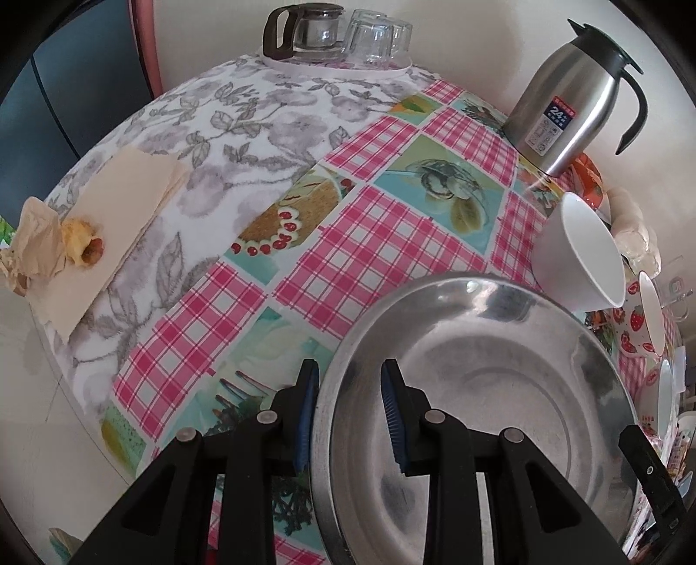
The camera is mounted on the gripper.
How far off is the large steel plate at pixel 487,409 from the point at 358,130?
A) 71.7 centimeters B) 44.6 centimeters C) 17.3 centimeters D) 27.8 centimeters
D
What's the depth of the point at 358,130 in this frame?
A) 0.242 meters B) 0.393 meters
A
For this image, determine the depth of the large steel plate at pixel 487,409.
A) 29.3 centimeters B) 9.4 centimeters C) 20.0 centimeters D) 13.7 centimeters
D
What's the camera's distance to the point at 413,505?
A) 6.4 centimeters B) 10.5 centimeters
B
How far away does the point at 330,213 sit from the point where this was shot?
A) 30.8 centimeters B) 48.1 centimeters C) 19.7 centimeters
C
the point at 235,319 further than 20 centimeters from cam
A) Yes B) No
B
